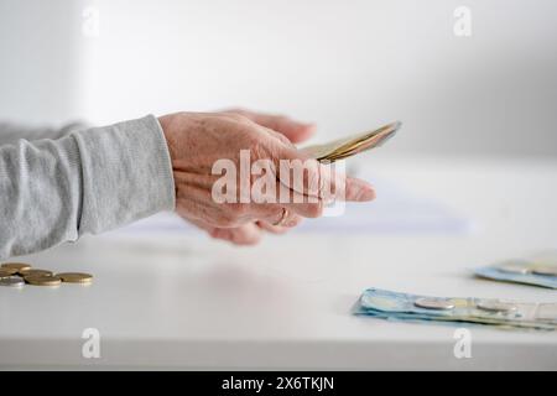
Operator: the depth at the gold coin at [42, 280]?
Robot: Approximately 84 cm.
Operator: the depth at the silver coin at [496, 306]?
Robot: Approximately 78 cm.
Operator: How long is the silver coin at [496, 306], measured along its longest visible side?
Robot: Best guess, 2 cm.
